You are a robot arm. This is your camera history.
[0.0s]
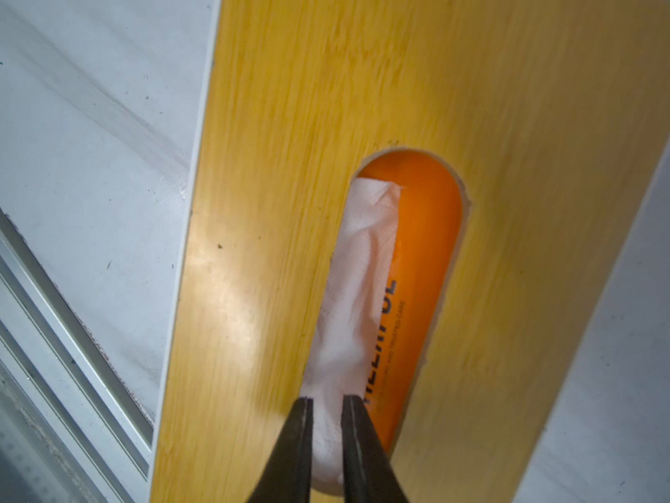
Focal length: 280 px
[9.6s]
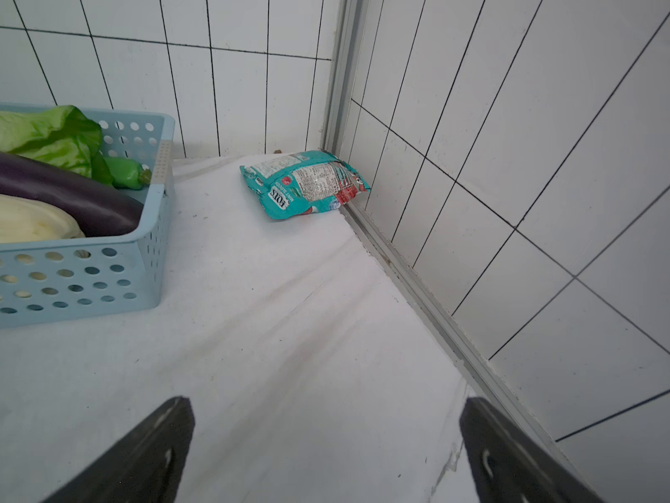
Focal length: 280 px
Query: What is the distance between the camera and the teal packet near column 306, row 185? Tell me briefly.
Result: Roughly 380 mm from the viewpoint.
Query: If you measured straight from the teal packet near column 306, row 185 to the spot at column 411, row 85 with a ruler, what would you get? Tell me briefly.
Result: Looks like 188 mm.
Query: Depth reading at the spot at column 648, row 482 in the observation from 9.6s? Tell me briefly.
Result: Roughly 228 mm.
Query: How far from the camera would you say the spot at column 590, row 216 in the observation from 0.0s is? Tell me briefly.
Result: Roughly 91 mm.
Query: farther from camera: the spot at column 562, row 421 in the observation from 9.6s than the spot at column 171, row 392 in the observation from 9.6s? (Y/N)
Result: Y
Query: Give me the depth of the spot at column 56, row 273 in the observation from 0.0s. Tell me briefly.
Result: Somewhere near 188 mm.
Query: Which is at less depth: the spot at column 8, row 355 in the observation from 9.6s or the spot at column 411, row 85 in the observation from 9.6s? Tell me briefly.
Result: the spot at column 8, row 355 in the observation from 9.6s
